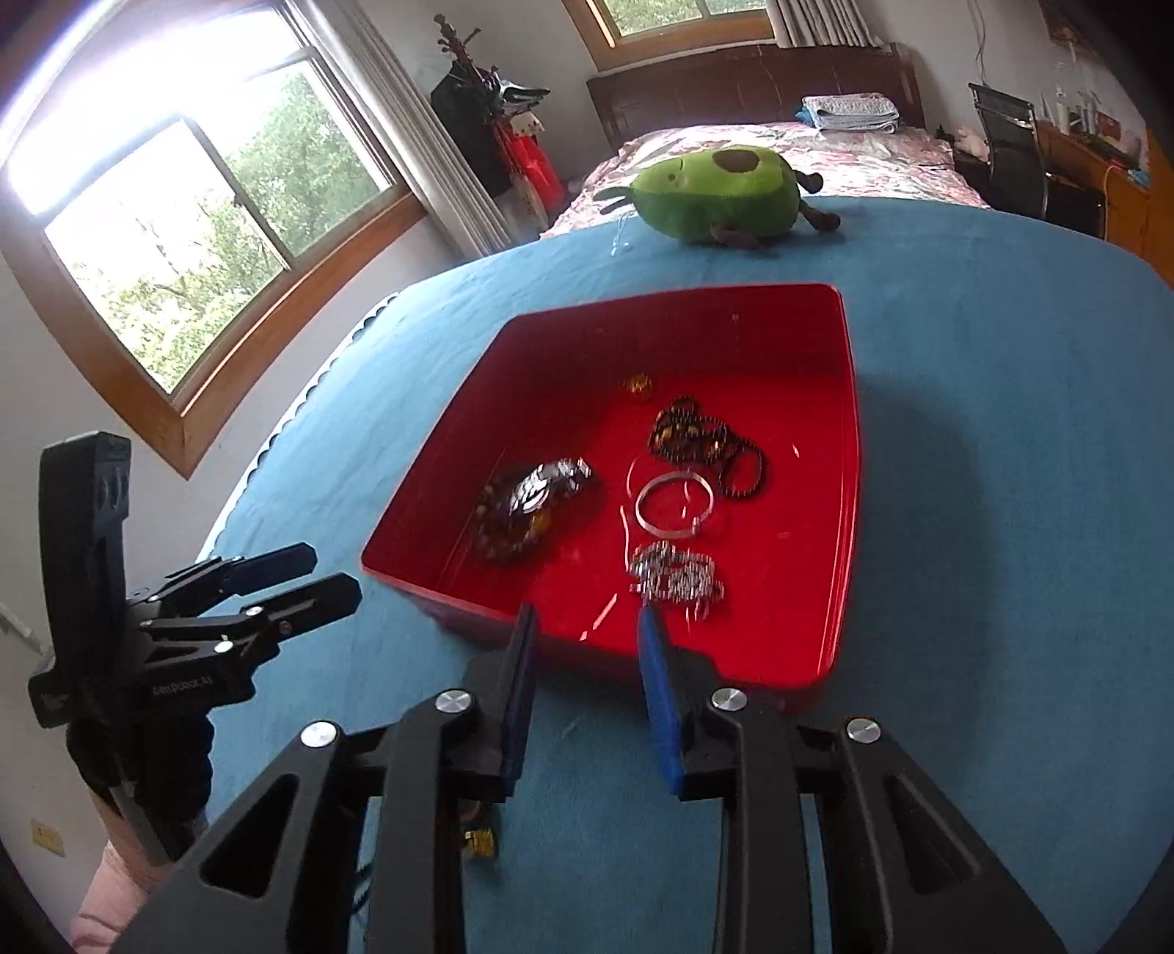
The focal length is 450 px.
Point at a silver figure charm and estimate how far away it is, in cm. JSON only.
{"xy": [670, 574], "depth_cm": 22.9}
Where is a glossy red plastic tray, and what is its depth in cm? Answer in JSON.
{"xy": [764, 356], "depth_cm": 27.7}
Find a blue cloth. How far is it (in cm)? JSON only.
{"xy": [972, 574], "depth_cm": 16.0}
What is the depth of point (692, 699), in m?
0.078
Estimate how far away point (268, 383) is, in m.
1.162
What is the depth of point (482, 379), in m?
0.317
